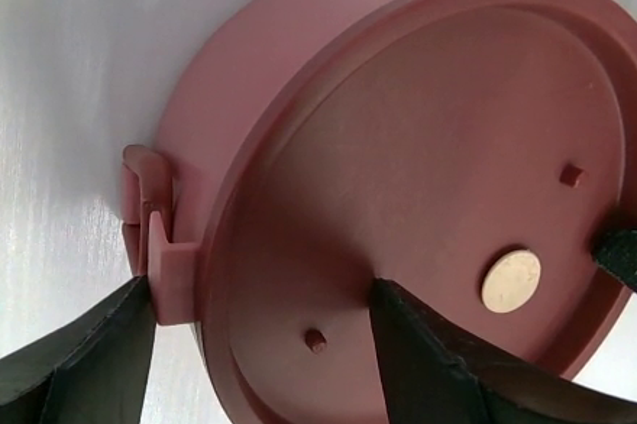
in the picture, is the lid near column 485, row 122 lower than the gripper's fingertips No.
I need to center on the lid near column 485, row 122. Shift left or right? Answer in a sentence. Aligning the TCP with the lid near column 485, row 122 requires a shift to the right.
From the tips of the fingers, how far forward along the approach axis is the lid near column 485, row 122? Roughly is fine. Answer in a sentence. Looking down the gripper's axis, the fingertips are behind the lid near column 485, row 122 by 29 millimetres.
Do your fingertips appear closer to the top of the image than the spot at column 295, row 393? Yes.
